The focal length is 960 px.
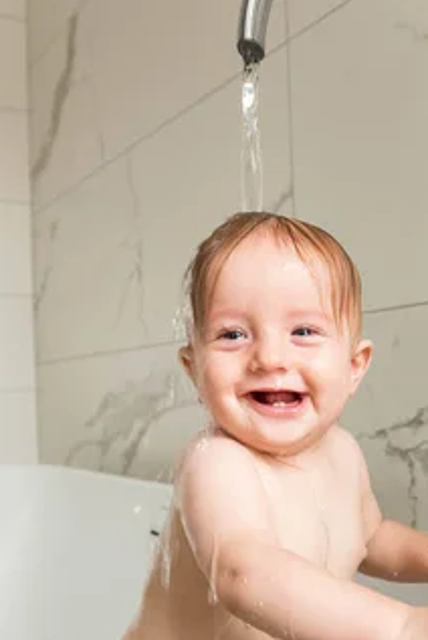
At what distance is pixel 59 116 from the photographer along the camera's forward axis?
1982 millimetres

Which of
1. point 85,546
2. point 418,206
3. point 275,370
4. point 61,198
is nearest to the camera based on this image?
point 275,370

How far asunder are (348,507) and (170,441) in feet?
2.32

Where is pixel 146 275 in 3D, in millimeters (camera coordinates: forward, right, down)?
(1563, -109, -71)

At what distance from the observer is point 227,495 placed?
635mm

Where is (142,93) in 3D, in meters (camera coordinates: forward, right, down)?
(1.60, -0.12, -0.37)

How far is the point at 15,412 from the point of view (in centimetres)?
208

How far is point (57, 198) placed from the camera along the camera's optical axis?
199cm

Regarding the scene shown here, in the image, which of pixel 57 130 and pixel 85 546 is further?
pixel 57 130

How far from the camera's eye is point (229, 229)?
0.70 m

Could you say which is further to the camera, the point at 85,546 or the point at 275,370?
the point at 85,546

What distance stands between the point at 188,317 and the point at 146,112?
92 cm

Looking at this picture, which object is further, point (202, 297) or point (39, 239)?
point (39, 239)

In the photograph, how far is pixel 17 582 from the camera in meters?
1.56

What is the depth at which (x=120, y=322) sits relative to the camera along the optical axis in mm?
1655

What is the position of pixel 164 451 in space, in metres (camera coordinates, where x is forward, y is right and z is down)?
(1.46, -0.08, 0.20)

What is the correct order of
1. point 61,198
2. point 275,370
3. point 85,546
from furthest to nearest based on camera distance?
point 61,198 > point 85,546 > point 275,370

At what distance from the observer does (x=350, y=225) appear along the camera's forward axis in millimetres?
1046

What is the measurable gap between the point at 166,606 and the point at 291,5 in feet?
2.45

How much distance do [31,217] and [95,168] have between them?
0.41 meters

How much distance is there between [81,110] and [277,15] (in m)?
0.75

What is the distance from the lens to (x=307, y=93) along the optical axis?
3.72 feet

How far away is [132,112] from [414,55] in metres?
0.76
